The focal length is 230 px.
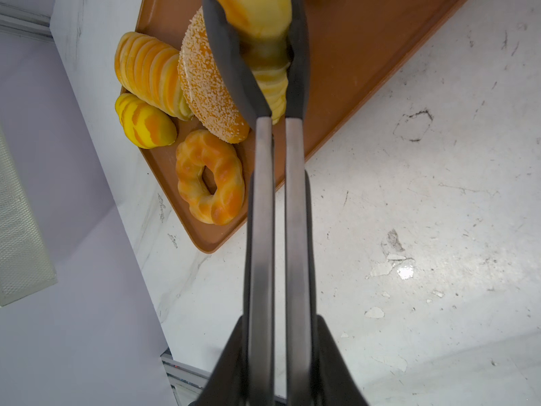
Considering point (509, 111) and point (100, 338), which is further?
point (100, 338)

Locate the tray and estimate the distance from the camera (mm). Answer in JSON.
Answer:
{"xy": [349, 52], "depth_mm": 168}

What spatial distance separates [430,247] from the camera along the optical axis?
0.555ft

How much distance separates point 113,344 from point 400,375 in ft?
1.773

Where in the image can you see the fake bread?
(205,175)

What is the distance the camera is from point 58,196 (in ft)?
1.563

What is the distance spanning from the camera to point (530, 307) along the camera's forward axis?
0.467ft

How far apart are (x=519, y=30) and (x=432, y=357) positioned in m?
0.222

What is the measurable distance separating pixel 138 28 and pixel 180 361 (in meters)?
0.560

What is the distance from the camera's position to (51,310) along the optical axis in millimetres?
438

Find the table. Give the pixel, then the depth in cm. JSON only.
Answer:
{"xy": [454, 210], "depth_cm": 15.5}

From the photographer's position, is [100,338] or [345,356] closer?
[345,356]

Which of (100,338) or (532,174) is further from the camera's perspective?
(100,338)

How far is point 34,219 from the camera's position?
0.351 m

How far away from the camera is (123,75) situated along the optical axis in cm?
28.2

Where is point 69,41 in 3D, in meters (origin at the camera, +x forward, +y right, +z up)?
(0.450, -0.382, 0.288)

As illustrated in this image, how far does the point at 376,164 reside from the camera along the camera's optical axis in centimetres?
17.8

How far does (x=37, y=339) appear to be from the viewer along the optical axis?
1.377ft

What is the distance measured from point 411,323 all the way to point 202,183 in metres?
0.260

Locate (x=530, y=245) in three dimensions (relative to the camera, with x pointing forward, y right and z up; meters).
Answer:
(0.136, 0.164, -0.025)
